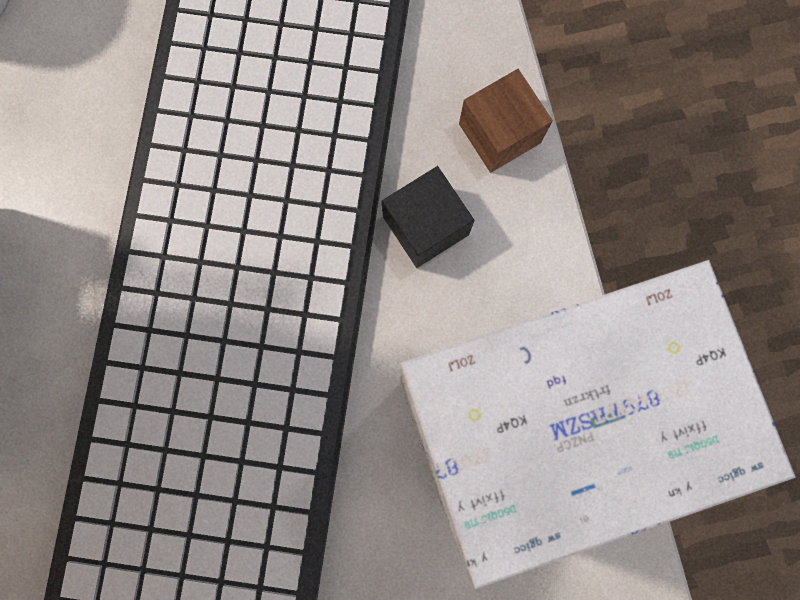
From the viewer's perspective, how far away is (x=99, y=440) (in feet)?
1.205

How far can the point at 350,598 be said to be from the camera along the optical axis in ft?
1.213

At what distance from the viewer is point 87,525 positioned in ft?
1.176

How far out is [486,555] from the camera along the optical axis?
0.655 feet

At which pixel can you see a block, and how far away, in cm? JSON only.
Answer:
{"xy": [504, 120], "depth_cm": 37.1}

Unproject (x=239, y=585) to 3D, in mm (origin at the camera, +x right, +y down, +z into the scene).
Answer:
(-77, 137, 357)

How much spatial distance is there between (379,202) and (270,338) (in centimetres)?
9.4

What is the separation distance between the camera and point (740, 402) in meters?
0.205

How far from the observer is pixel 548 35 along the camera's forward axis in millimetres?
1190

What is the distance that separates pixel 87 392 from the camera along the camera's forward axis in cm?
37.1

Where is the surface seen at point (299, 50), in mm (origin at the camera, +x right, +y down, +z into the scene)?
(-53, -132, 393)

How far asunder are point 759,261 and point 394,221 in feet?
3.118

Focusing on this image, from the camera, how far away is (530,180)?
400 millimetres

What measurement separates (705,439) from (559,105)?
1.043 m

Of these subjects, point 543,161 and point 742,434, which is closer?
point 742,434

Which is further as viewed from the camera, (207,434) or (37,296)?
(37,296)

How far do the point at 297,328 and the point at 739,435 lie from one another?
223mm

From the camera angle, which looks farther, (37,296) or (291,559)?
(37,296)
